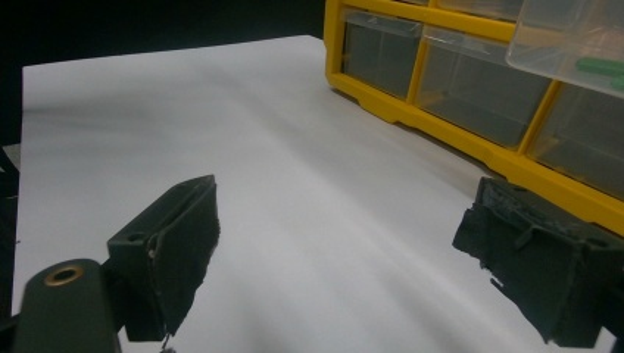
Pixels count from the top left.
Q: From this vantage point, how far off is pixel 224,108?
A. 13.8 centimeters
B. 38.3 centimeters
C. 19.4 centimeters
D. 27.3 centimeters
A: B
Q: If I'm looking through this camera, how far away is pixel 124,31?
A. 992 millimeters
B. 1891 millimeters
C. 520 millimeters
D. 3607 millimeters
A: C
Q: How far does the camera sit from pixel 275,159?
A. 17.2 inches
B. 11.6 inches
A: B
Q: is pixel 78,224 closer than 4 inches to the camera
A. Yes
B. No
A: B
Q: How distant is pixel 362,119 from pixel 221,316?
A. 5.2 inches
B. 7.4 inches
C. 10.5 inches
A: C
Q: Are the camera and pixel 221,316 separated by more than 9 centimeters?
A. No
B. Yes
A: B
